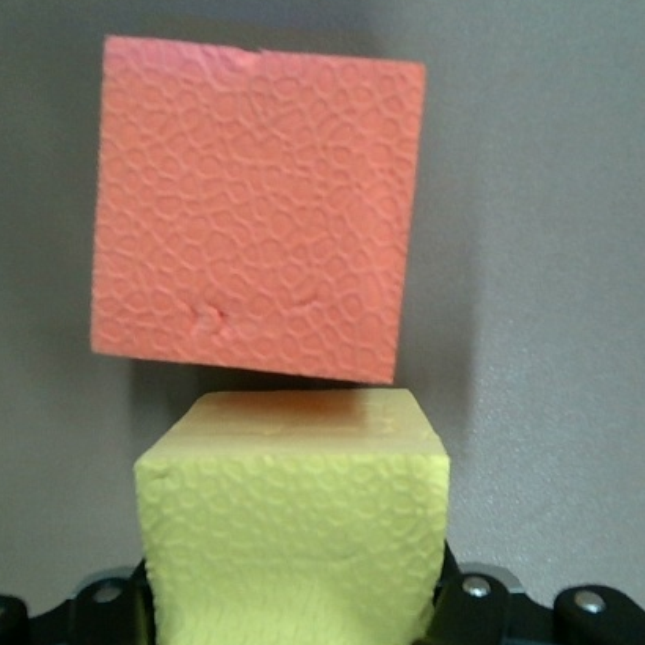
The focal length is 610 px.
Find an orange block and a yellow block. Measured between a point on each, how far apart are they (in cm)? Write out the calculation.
Orange block: pixel (255, 208), depth: about 11.0 cm
Yellow block: pixel (293, 538), depth: about 10.9 cm
Gap in the image plane: about 6.0 cm
Depth gap = 11.0 - 10.9 = 0.1 cm
Total distance = sqrt(gap in the image plane^2 + depth gap^2) = sqrt(6.0^2 + 0.1^2) = 6.0 cm
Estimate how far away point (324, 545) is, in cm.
10.9
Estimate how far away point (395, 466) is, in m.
0.11
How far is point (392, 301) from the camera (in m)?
0.11
